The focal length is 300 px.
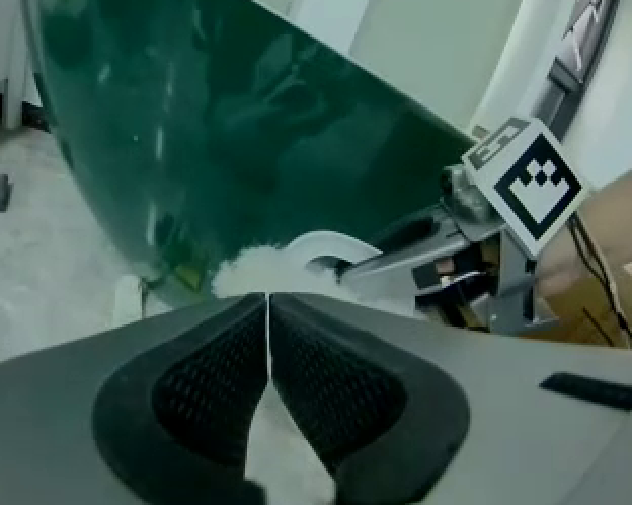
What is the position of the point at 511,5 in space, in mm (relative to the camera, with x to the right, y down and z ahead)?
(969, -1022, 1004)

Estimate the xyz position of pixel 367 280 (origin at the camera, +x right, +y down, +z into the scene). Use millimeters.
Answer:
(37, 21, 228)

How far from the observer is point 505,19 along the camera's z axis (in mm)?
1046

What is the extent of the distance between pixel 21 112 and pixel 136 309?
34.44 inches

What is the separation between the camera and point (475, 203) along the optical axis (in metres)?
0.221

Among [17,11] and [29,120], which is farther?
[29,120]

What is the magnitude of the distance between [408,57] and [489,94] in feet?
1.691

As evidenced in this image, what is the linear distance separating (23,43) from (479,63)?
1.822 metres

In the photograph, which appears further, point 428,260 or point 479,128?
point 479,128

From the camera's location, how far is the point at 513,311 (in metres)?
0.237

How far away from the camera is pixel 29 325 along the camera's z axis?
42.9 cm

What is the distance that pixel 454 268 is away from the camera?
22.4cm

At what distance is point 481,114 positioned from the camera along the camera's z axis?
1.337 m

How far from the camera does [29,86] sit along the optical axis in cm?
64.0

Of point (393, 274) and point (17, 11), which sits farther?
point (17, 11)

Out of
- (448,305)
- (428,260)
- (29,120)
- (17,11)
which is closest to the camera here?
(428,260)

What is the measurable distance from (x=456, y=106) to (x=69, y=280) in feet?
5.176

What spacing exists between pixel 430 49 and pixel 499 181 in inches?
48.21

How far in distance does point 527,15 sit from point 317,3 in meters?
1.080

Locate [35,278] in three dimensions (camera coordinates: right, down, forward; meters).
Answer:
(-0.552, 0.098, 0.487)

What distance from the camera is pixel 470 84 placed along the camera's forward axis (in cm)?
122.3

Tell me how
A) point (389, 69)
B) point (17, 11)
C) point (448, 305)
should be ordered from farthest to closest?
point (389, 69), point (17, 11), point (448, 305)

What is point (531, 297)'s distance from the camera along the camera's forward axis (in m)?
0.239
